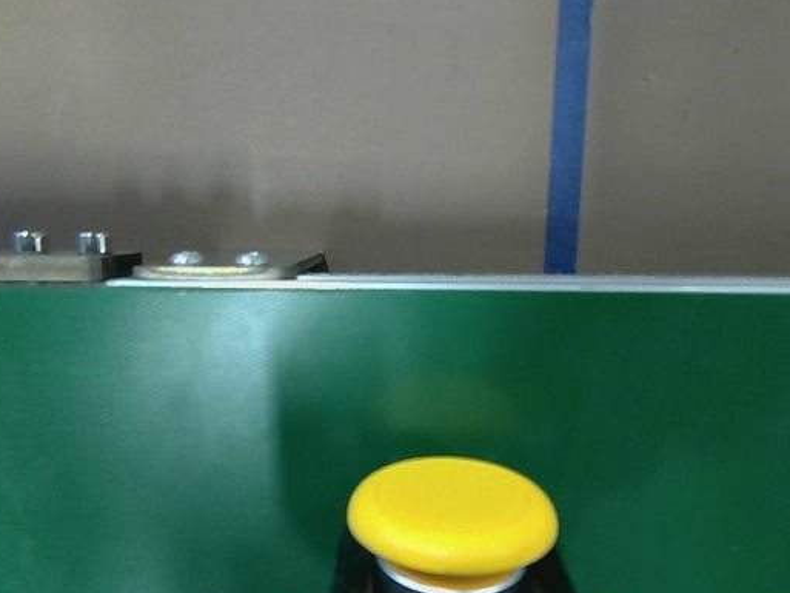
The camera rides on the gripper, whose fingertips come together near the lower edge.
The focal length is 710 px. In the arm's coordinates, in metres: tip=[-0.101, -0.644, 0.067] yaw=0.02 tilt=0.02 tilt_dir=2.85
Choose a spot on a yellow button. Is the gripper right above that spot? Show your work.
Yellow button: at (451, 516)
Going straight down, the gripper lands at: (454, 560)
Offset right in the picture ≈ -0.001 m
Offset up in the picture ≈ 0.025 m
Picture right, in the arm's axes = (cos(yaw), sin(yaw)) = (cos(0.02), sin(0.02)) = (1.000, 0.020)
Picture up, in the arm's axes = (-sin(yaw), cos(yaw)) = (-0.020, 1.000)
Move = offset right × picture right + offset up × picture up = -0.001 × (1.000, 0.020) + 0.025 × (-0.020, 1.000) = (-0.002, 0.025) m
New position = tip + move = (-0.101, -0.644) + (-0.002, 0.025) = (-0.103, -0.619) m
Length of the move = √((-0.002)² + 0.025²) = 0.025 m
Lined up (within 0.02 m)? 0.025 ≥ 0.02, so no
